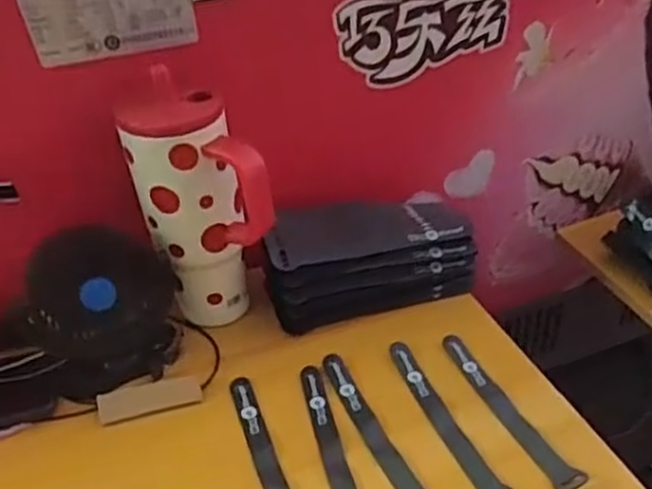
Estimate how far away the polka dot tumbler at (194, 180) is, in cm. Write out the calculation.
Edge pixels: (159, 64), (238, 319)
True span ≈ 23.6 cm
Apparent span = sqrt((238 - 159)^2 + (319 - 64)^2) = 267 px
Focal length ≈ 690 px
Depth = focal length * true span / apparent span = 690 * 23.6 / 267 = 61.0 cm
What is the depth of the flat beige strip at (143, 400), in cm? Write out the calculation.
Edge pixels: (97, 410), (200, 384)
True span ≈ 9.2 cm
Apparent span = sqrt((200 - 97)^2 + (410 - 384)^2) = 106 px
Depth = focal length * true span / apparent span = 690 * 9.2 / 106 = 59.9 cm
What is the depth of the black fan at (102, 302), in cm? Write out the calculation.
Edge pixels: (94, 224), (94, 400)
True span ≈ 15.1 cm
Apparent span = 400 - 224 = 176 px
Depth = focal length * true span / apparent span = 690 * 15.1 / 176 = 59.2 cm
